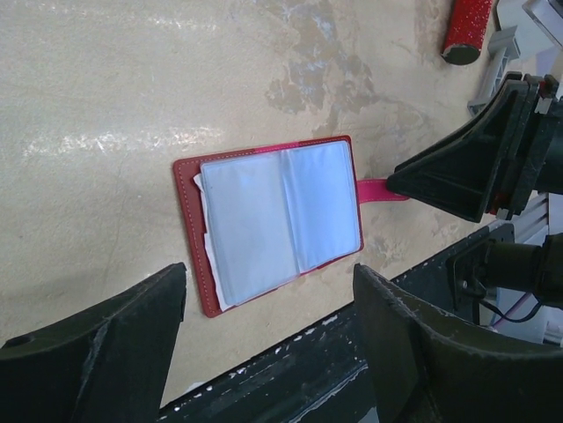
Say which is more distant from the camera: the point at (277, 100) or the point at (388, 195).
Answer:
the point at (388, 195)
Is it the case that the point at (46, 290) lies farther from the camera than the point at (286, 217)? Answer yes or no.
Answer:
no
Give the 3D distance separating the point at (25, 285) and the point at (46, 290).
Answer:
about 0.4in
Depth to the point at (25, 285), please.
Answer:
about 6.5in
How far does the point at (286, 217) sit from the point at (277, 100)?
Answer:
about 3.4in
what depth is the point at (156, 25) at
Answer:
about 7.7in
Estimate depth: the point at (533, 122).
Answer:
about 8.8in
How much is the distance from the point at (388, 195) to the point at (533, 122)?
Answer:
about 4.8in
